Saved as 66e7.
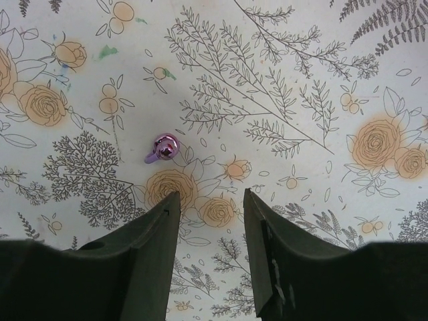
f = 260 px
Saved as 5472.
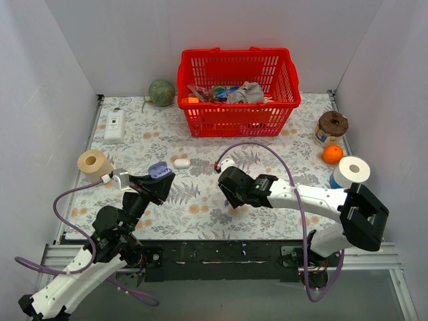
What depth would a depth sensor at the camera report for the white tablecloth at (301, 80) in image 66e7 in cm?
19.3 centimetres

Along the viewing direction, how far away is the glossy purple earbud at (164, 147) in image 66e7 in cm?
18.6 centimetres

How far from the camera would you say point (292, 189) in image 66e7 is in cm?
21.6 centimetres

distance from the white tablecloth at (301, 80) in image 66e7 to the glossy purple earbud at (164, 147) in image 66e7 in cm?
11.1 centimetres

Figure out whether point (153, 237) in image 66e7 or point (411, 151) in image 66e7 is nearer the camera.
Point (153, 237) in image 66e7

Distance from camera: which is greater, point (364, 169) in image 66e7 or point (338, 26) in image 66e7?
Point (364, 169) in image 66e7

